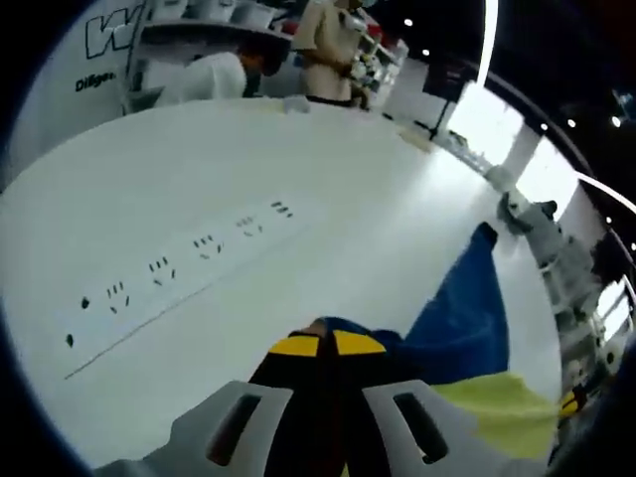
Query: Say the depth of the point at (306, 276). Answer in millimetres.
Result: Looks like 172 millimetres.
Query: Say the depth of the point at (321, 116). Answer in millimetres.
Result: Looks like 654 millimetres.
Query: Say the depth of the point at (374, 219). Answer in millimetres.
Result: Looks like 263 millimetres.
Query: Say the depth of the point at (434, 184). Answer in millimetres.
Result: Looks like 482 millimetres.
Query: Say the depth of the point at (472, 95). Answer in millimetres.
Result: Looks like 2631 millimetres.
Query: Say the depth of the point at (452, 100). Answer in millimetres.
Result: Looks like 1216 millimetres.
